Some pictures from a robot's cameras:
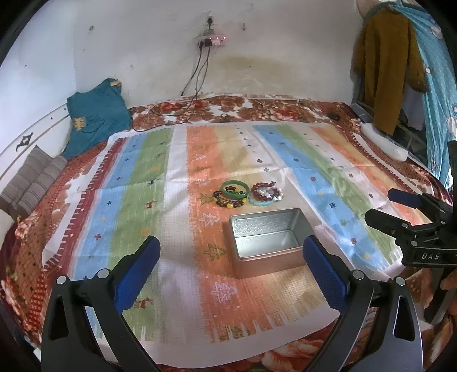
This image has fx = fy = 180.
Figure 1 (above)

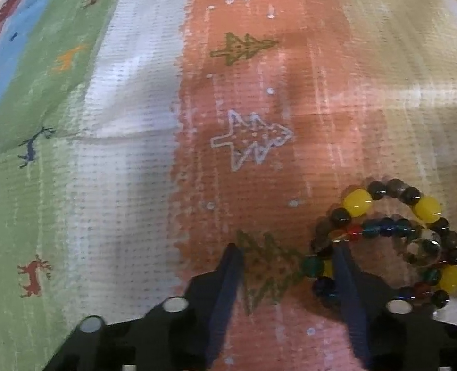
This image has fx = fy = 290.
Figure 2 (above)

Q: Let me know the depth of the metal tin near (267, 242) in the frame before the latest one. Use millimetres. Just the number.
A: 330
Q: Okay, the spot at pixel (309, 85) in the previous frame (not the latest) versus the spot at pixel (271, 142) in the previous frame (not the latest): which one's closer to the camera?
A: spot at pixel (271, 142) in the previous frame (not the latest)
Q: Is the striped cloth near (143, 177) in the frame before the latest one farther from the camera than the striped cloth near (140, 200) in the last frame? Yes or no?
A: Yes.
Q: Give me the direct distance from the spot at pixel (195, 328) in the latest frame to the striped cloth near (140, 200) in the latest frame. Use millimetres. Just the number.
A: 83
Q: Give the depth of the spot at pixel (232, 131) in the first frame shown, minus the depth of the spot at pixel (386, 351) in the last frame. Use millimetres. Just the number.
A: 684
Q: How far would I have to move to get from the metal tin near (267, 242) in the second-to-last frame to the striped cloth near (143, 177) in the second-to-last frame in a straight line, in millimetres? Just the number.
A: 389
